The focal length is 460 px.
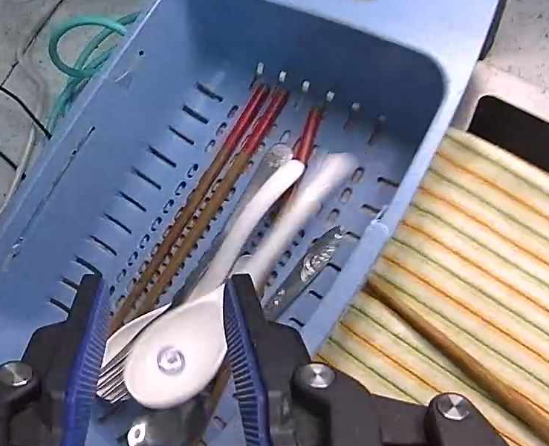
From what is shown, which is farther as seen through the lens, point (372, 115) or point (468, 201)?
point (372, 115)

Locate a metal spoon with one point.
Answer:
(163, 431)

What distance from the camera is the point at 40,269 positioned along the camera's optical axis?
0.257 m

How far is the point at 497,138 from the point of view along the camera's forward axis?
0.800ft

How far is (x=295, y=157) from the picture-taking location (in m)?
0.259

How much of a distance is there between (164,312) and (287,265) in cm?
7.4

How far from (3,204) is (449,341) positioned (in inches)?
12.96

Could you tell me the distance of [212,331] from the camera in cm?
23.1

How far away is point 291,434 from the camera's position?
7.5 centimetres

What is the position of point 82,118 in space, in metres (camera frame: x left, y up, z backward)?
(0.104, 0.057, -0.231)

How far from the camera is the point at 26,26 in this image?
0.369m

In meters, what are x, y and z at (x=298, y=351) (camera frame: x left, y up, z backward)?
(-0.006, -0.027, -0.095)

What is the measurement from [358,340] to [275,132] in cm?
13.4

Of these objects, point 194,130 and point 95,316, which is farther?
point 194,130

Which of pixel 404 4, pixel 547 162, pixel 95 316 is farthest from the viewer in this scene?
pixel 547 162

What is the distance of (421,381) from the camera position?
0.194 m

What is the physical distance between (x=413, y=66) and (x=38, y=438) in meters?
0.196

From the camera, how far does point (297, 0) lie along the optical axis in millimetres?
206
